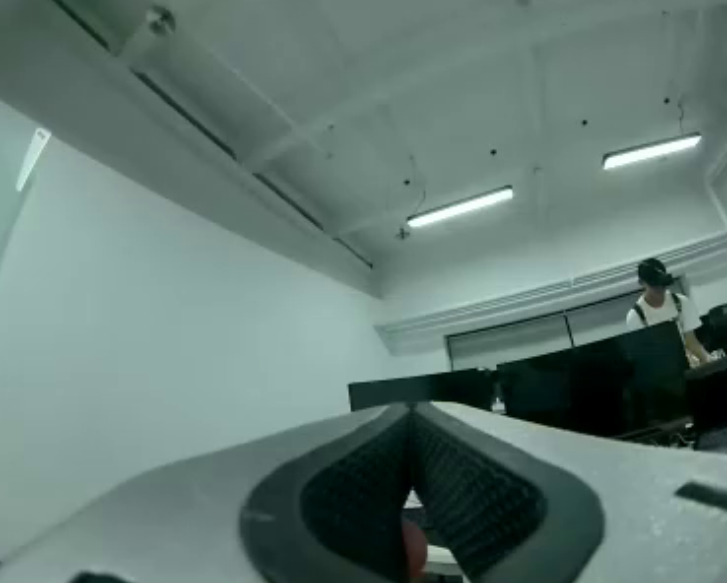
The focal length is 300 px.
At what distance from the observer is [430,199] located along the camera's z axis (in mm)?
3634

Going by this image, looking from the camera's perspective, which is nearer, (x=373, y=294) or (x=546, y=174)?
(x=546, y=174)

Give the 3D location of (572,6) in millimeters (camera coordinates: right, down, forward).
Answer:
(1530, -2156, 1314)

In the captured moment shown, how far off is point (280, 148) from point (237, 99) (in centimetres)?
62.2

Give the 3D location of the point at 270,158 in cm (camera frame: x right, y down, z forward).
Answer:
(-97.5, -133.8, 284.1)

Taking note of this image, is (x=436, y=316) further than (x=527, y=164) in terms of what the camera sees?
Yes

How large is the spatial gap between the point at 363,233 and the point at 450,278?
1.499 m

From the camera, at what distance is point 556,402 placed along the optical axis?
85.5cm

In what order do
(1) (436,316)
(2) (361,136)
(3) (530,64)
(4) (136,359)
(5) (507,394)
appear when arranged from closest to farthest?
(5) (507,394)
(4) (136,359)
(3) (530,64)
(2) (361,136)
(1) (436,316)

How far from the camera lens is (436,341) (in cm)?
446.8

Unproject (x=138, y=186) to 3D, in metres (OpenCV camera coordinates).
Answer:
(-1.597, -0.691, 1.795)

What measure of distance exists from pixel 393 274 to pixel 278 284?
94.76 inches

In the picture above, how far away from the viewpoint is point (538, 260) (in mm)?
3716

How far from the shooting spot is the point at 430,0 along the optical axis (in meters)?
1.521

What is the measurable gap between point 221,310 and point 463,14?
294.4cm

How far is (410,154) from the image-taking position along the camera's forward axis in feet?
10.022

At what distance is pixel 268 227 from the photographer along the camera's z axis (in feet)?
10.585

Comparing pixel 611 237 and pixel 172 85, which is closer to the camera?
pixel 172 85

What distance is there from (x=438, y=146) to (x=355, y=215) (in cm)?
148.0

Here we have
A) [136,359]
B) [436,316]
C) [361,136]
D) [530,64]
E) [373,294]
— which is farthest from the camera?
[373,294]

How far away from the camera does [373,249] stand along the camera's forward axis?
16.204 feet

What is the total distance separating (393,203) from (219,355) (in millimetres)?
2733

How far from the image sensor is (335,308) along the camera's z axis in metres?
3.678
